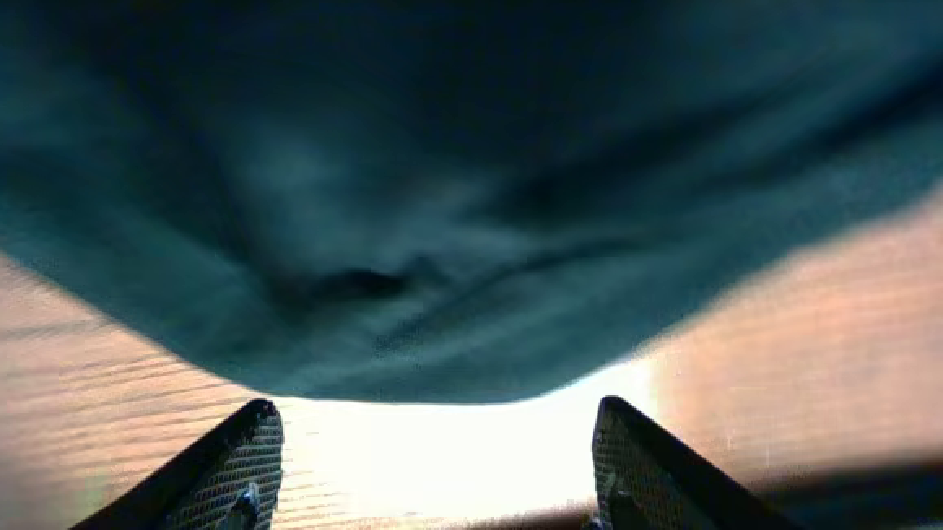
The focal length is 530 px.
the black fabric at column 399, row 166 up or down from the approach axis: up
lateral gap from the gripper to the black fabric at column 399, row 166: 0.2 inches left
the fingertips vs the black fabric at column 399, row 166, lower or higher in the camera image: lower
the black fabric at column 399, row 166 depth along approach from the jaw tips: 1.1 inches
